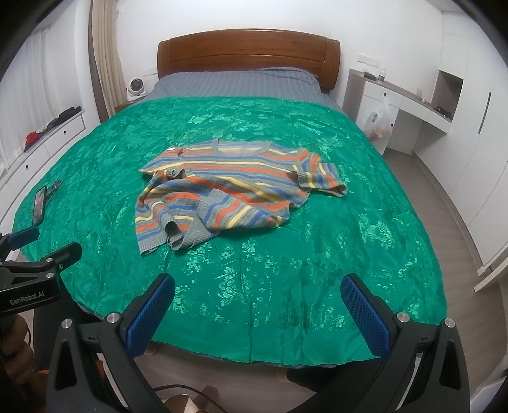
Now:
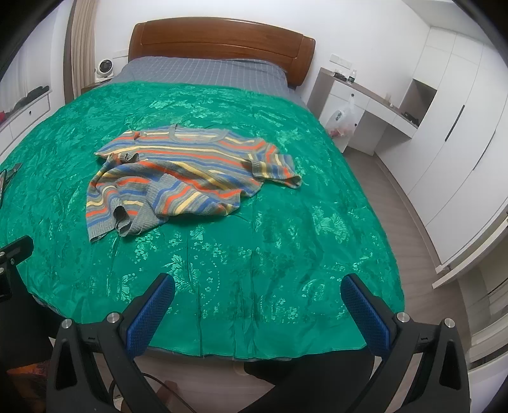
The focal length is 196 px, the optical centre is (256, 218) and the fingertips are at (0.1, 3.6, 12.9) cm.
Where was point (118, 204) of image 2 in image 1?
[170, 219]
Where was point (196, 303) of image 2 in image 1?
[248, 313]
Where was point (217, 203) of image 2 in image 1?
[268, 216]
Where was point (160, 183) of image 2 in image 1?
[209, 197]
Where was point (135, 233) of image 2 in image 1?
[187, 246]
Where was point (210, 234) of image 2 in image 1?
[261, 246]
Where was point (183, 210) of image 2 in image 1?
[235, 224]
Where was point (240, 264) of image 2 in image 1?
[292, 274]
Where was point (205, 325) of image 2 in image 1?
[256, 333]
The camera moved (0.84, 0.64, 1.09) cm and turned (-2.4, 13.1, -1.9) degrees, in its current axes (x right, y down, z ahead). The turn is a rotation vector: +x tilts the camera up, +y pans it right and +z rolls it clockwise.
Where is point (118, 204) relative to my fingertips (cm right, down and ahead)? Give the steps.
Same point in image 1: (170, 219)
Lens distortion: too large to triangulate
Estimated depth ≈ 24.6 cm
Right of the camera ≈ -21.1 cm
Down from the camera ≈ -2.2 cm
Offset = (right, down, depth) − fingertips = (-21.1, -2.2, 24.6) − (0.1, 3.6, 12.9) = (-21.2, -5.8, 11.7) cm
Between the fingers? no
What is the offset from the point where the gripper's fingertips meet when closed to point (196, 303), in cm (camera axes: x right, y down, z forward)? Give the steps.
Same point in image 1: (248, 313)
Lens distortion: too large to triangulate
Estimated depth ≈ 24.5 cm
Right of the camera ≈ -8.4 cm
Down from the camera ≈ 11.9 cm
Offset = (right, down, depth) − fingertips = (-8.4, 11.9, 24.5) − (0.1, 3.6, 12.9) = (-8.5, 8.3, 11.6) cm
Between the fingers? no
